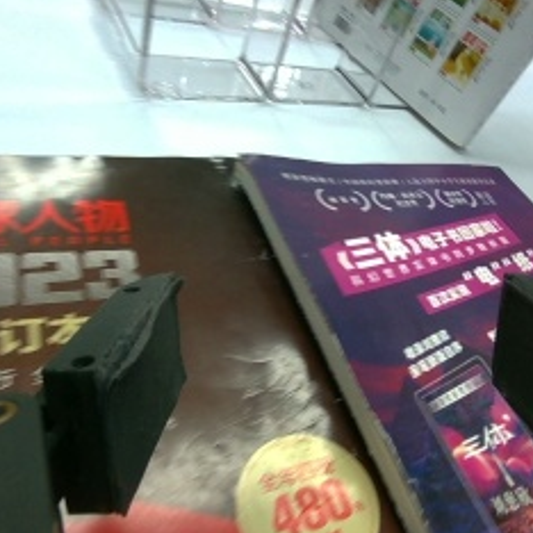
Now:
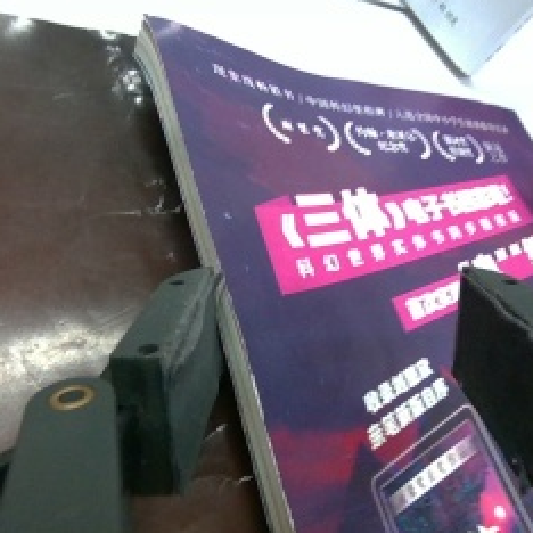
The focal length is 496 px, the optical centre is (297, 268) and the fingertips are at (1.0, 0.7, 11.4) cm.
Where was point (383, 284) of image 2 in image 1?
[410, 288]
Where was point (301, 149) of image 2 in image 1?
[344, 212]
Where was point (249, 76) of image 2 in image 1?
[304, 175]
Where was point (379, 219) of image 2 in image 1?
[402, 249]
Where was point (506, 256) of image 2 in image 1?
[500, 266]
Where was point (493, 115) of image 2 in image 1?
[481, 172]
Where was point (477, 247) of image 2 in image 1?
[476, 262]
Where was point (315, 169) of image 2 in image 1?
[355, 223]
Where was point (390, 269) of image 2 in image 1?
[414, 279]
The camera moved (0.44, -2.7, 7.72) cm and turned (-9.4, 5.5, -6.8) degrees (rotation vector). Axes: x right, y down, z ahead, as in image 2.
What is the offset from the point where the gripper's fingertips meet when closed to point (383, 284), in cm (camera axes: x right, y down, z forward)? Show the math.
Same point in image 1: (410, 288)
Lens distortion: small
Corrected for the turn = (410, 288) rotated by (9.4, -5.5, 6.8) degrees = (363, 217)
Shift in y = 217 − 284 = -67 px
Pixels from centre = 217 − 268 = -51 px
Depth = (focal length × move down − pixels from centre × move ahead) / shift = (496 × (-2.7) − (-51) × 7.72) / (-67) = (-1339.2 − (-393.72)) / (-67) = -945.48 / (-67) = 14.1 cm
Right of the camera = (x − centre x) × depth / focal length = (383 − 297) × 14.1 / 496 = 2.4 cm
Down from the camera = (y − centre y) × depth / focal length = (284 − 268) × 14.1 / 496 = 0.5 cm
From the fingertips = (right, down, depth) − fingertips = (2.4, 0.5, 14.1) − (1.0, 0.7, 11.4) = (1.4, -0.2, 2.7) cm
Would closing now pinch that exact spot? no
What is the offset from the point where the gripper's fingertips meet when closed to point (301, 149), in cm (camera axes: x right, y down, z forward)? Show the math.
Same point in image 1: (344, 212)
Lens distortion: small
Corrected for the turn = (344, 212) rotated by (9.4, -5.5, 6.8) degrees = (308, 131)
Shift in y = 131 − 149 = -18 px
Pixels from centre = 131 − 268 = -137 px
Depth = (focal length × move down − pixels from centre × move ahead) / shift = (496 × (-2.7) − (-137) × 7.72) / (-18) = (-1339.2 − (-1057.64)) / (-18) = -281.56 / (-18) = 15.6 cm
Right of the camera = (x − centre x) × depth / focal length = (301 − 297) × 15.6 / 496 = 0.1 cm
Down from the camera = (y − centre y) × depth / focal length = (149 − 268) × 15.6 / 496 = -3.7 cm
From the fingertips = (right, down, depth) − fingertips = (0.1, -3.7, 15.6) − (1.0, 0.7, 11.4) = (-0.9, -4.4, 4.2) cm
Would closing now pinch that exact spot? no
